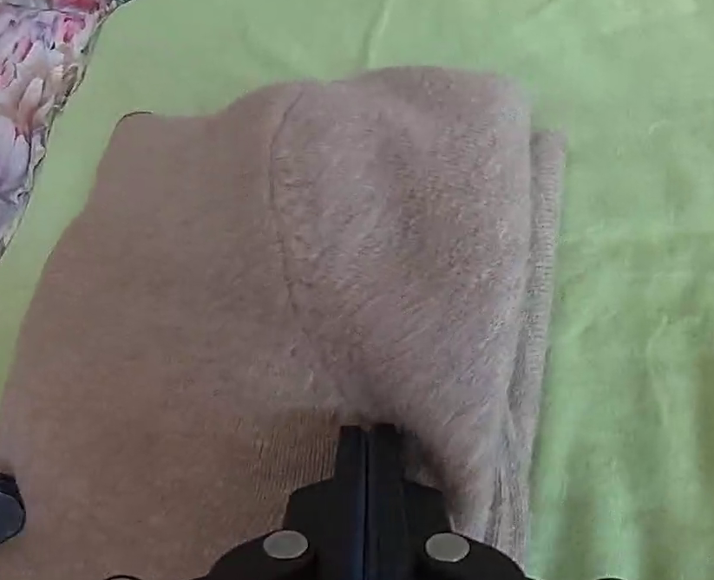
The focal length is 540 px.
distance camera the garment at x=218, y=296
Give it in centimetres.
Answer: 15.6 centimetres
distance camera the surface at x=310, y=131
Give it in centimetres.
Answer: 16.1 centimetres
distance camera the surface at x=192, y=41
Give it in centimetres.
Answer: 34.6 centimetres
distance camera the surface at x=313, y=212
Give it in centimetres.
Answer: 14.7 centimetres
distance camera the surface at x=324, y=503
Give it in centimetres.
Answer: 9.4 centimetres
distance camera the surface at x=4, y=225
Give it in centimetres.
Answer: 47.0 centimetres
